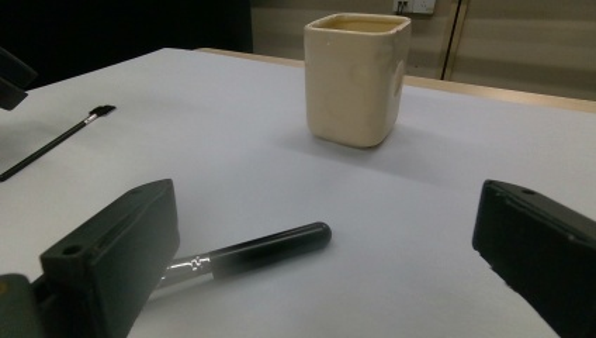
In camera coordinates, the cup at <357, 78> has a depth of 25.6 cm.
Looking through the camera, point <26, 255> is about 21.1 cm away.
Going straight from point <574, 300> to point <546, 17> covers 150.4 cm.
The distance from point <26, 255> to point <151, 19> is 108.2 cm.
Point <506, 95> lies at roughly 43.7 cm from the camera.
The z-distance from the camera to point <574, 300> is 6.3 cm.
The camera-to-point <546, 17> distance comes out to 113.6 cm.
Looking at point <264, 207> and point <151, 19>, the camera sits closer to point <264, 207>.
